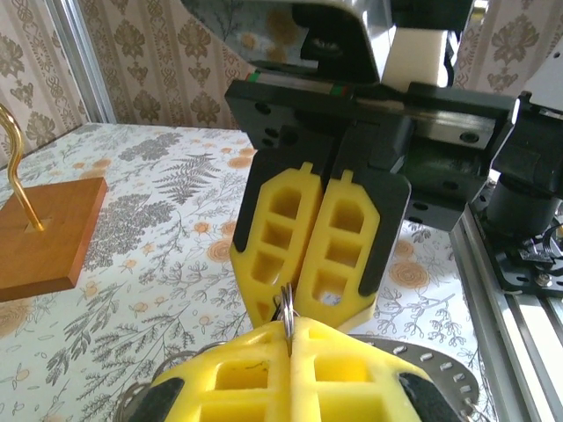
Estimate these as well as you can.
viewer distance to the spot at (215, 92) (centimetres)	71.0
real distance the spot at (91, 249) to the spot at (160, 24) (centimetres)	47.8
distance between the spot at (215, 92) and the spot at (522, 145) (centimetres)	56.7
